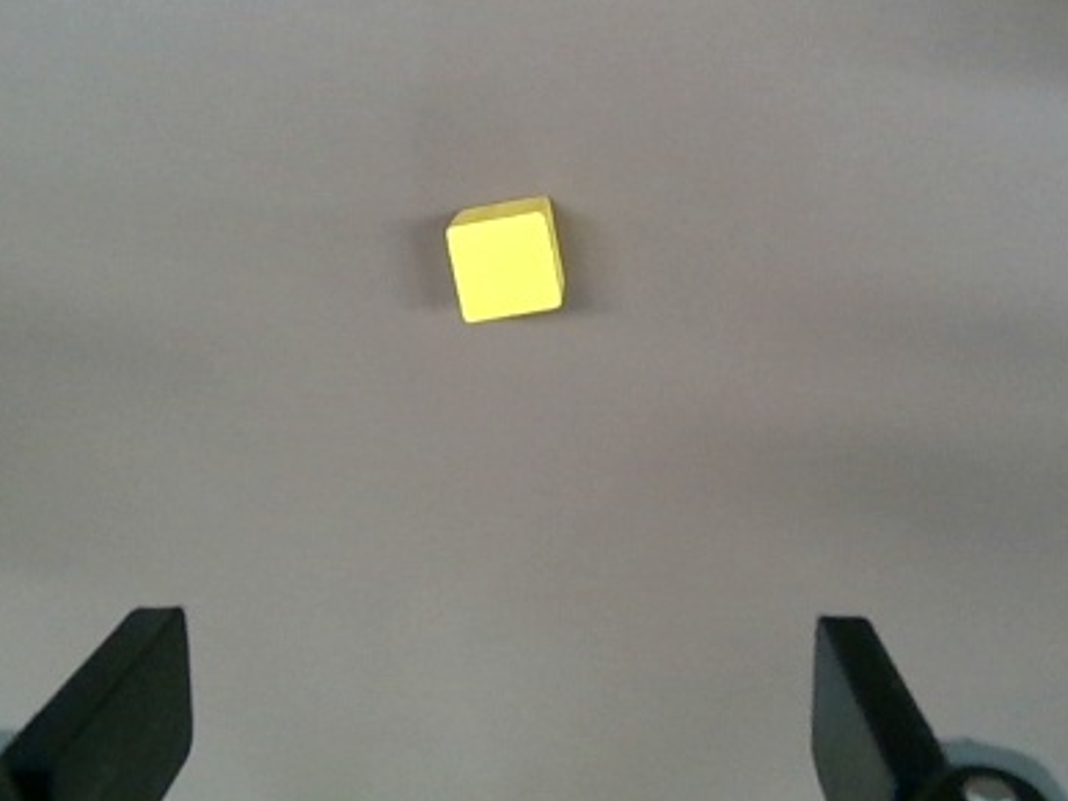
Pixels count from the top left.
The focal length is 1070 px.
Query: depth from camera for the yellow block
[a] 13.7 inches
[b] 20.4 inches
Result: [b]
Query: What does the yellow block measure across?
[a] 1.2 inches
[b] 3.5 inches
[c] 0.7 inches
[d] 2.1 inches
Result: [d]
